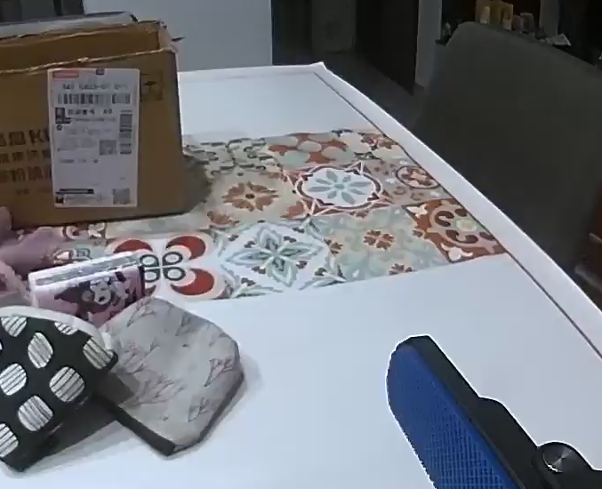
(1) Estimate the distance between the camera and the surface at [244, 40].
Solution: 1653 mm
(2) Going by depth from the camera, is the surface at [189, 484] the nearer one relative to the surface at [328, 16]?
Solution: yes
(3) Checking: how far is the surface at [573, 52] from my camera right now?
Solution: 2491 mm
